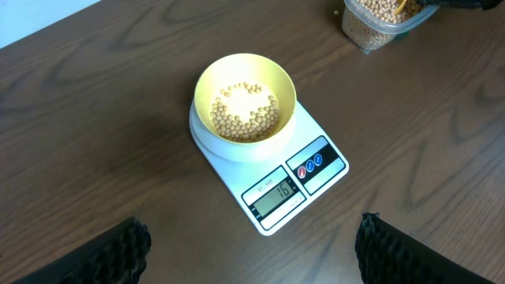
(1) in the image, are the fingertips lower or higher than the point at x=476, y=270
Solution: higher
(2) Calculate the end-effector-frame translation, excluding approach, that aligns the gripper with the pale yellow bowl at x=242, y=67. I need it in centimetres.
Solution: left by 1.5 centimeters / up by 1.4 centimeters
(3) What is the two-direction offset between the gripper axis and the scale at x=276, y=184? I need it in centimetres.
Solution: right by 2.9 centimeters / down by 12.3 centimeters
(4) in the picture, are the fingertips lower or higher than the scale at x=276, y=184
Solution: lower
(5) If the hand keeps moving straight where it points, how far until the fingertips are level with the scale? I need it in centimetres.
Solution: about 20.3 centimeters
